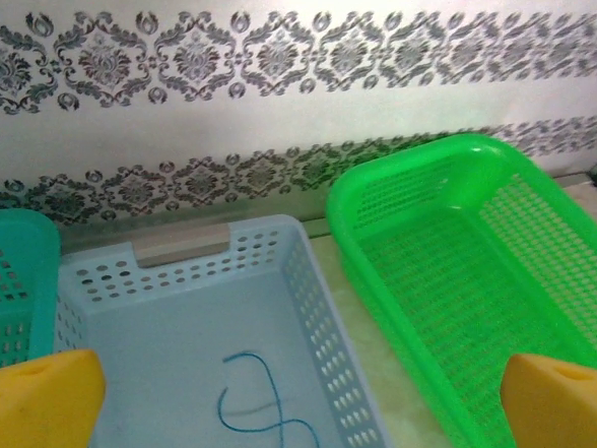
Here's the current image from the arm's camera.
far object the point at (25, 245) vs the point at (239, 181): The point at (239, 181)
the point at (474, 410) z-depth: 38 centimetres
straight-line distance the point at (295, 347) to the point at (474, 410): 18 centimetres
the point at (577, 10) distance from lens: 36 centimetres
